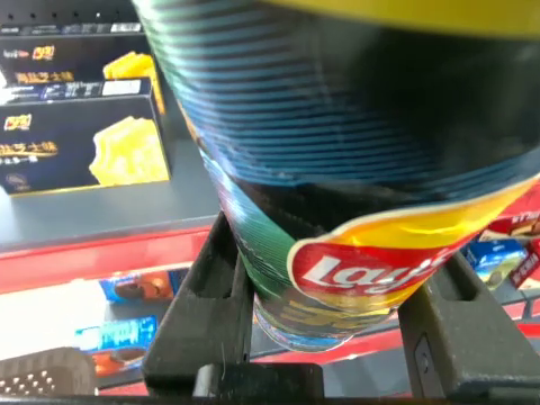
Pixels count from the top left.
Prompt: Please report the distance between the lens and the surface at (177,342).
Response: The depth is 0.070 m.

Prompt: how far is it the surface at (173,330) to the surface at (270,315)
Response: Around 0.031 m.

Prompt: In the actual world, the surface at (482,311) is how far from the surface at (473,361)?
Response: approx 0.014 m

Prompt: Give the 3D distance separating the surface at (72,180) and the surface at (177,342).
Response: Estimated: 0.354 m.

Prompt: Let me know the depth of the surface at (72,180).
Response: About 0.374 m.

